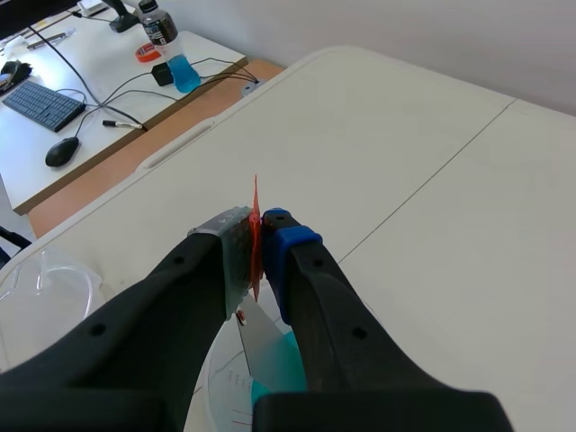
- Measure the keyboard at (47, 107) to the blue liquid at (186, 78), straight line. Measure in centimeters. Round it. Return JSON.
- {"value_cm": 48}
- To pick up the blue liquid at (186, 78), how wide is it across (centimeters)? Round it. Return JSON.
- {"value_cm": 6}
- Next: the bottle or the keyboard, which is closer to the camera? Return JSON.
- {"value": "bottle"}
